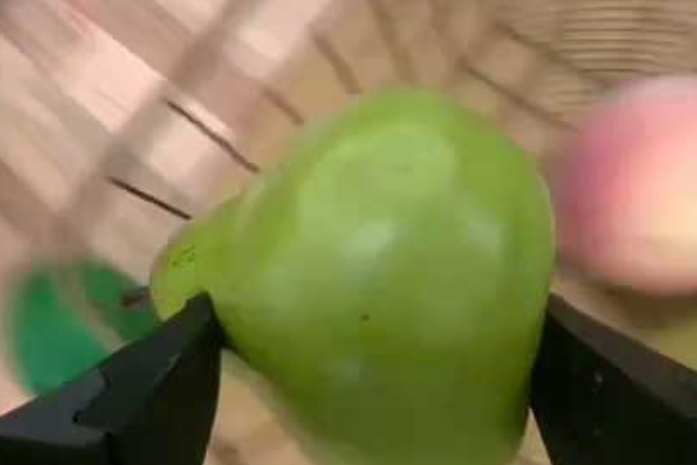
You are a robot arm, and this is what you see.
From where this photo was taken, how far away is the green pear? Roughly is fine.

Roughly 8 cm from the viewpoint.

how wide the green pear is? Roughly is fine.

I'd estimate 6 cm.

